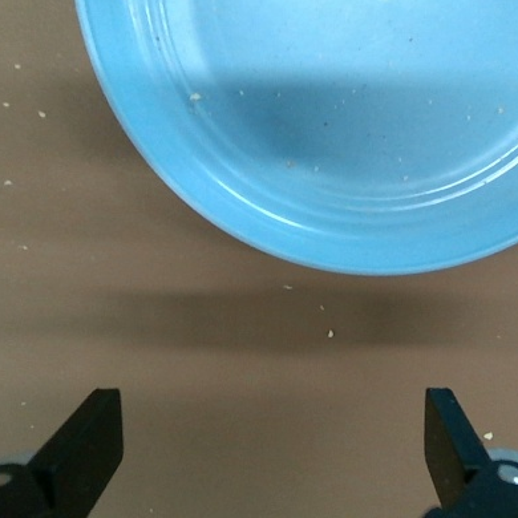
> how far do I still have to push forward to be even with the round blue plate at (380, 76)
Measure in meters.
about 0.033 meters
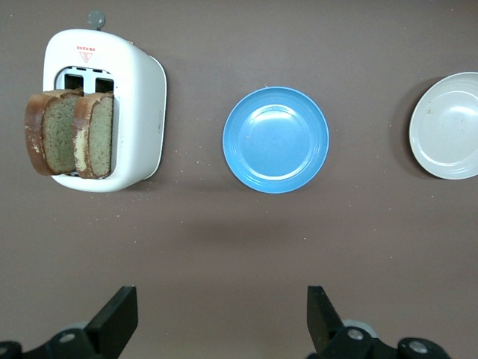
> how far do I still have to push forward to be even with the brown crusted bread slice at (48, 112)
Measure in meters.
about 0.180 meters
